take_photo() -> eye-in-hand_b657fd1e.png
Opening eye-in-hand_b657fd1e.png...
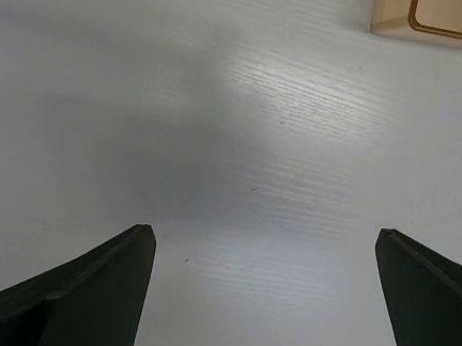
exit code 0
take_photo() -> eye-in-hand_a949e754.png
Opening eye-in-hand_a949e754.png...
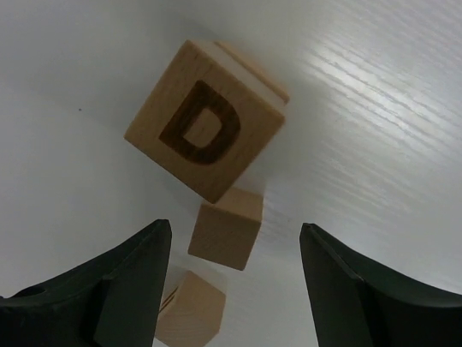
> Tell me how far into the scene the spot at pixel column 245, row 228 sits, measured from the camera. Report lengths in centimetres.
15.8cm.
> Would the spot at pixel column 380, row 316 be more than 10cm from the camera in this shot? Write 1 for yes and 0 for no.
0
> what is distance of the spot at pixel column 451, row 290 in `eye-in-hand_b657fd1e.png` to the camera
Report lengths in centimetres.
8.4cm.
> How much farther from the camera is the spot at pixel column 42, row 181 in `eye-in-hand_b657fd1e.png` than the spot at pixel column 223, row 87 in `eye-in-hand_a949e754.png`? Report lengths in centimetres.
19.7cm.
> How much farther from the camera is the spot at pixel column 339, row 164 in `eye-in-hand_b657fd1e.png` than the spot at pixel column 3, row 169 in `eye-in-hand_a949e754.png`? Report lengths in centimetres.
8.8cm.
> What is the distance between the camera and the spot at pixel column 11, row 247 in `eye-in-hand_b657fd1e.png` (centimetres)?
28.4cm.
